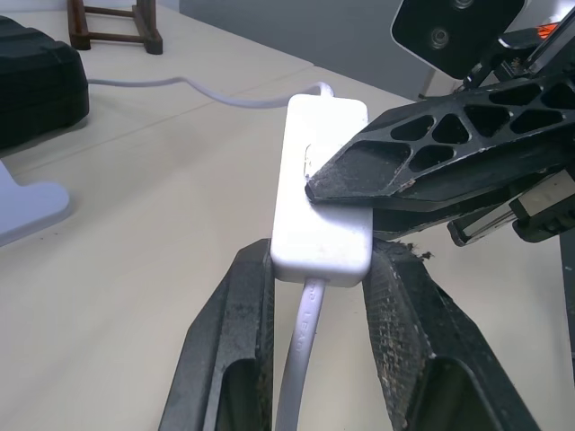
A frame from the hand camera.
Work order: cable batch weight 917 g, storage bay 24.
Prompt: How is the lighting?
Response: The scene is evenly lit, with soft shadows on the pale surface.

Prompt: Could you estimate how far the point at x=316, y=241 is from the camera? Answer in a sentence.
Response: That's 8.2 centimeters.

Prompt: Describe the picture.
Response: Black gripper jaws hold a white block with a pale cable running from both ends, above a light tabletop.

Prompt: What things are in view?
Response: Black grippers, a white block, a pale cable, a black object, a brown wooden frame, a light tabletop.

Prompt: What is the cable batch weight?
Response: The cable batch weight is 917 g.

